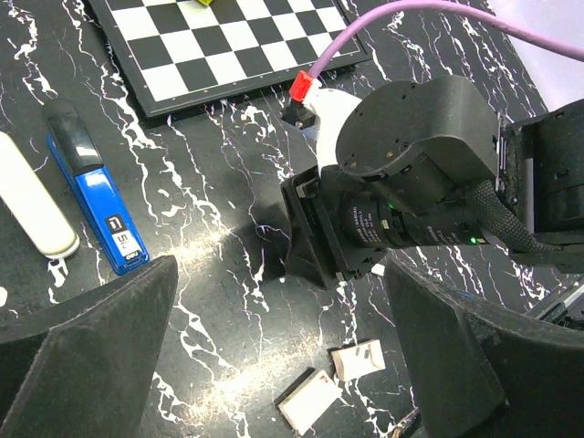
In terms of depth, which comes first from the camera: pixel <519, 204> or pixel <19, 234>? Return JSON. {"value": "pixel <519, 204>"}
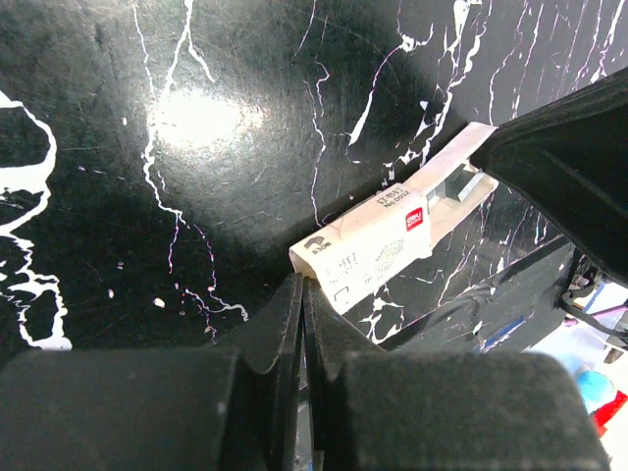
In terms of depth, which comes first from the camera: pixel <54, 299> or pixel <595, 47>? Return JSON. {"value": "pixel <54, 299>"}
